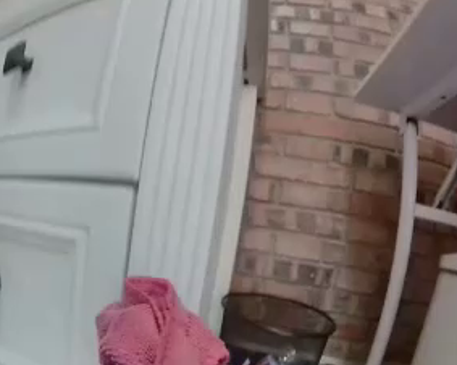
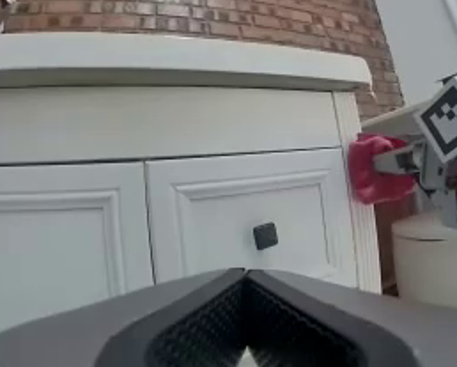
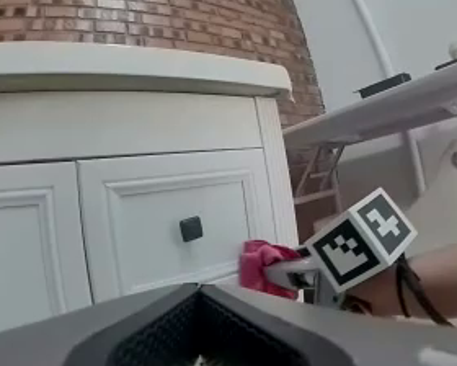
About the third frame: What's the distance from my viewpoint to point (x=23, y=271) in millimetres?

approx. 228 mm

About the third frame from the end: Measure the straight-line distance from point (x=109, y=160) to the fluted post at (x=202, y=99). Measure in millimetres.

approx. 74 mm

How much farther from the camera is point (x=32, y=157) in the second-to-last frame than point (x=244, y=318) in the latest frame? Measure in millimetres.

198 mm

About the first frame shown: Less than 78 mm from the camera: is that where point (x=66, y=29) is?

no

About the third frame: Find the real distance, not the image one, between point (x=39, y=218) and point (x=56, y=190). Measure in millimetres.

approx. 40 mm

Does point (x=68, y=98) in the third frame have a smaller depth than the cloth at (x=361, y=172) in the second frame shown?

yes

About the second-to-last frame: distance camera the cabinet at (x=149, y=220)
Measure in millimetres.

approx. 316 mm

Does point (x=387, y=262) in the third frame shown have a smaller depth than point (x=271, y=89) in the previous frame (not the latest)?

yes

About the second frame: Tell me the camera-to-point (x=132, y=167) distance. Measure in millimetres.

approx. 314 mm

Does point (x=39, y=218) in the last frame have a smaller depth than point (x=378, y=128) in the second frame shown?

yes

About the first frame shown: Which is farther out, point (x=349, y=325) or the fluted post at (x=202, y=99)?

point (x=349, y=325)

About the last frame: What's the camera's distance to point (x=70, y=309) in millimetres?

approx. 249 mm

